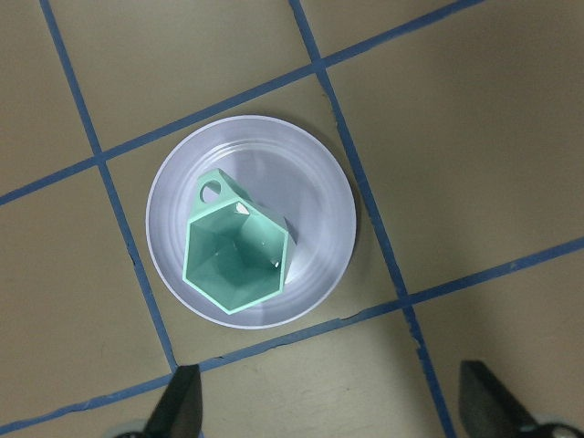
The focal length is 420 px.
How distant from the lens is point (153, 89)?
42.6 cm

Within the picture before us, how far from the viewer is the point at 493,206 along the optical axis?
38.7 cm

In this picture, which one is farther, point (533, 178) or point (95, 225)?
point (95, 225)

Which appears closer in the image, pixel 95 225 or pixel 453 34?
pixel 453 34

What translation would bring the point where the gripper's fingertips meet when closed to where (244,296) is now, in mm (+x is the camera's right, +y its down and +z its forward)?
(-53, 4, 182)

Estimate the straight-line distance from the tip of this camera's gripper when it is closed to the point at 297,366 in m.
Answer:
0.273

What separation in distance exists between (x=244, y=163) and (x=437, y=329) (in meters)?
0.243

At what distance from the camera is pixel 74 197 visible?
444mm

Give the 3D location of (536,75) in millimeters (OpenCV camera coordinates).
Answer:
(216, -130, 376)

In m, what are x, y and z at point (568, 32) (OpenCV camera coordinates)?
(0.242, -0.166, 0.371)

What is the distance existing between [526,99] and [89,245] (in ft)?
1.470

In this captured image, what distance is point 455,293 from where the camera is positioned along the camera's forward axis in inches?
15.53

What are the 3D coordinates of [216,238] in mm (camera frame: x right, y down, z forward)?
(-69, 16, 373)

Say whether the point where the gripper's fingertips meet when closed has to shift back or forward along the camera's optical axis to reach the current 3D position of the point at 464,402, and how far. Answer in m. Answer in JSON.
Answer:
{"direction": "back", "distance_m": 0.020}

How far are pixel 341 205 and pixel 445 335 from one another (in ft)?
0.514

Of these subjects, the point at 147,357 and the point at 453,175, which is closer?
the point at 453,175

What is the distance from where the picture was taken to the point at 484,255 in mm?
390

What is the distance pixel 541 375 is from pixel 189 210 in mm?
366

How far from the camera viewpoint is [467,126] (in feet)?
1.268

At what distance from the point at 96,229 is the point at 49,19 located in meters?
0.224

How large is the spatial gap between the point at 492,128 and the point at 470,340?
197 mm

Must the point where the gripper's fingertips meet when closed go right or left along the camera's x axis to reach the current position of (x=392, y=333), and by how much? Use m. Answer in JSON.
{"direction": "right", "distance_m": 0.082}

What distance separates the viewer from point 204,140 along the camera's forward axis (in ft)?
1.320

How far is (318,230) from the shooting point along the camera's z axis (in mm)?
403

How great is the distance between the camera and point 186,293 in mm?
412
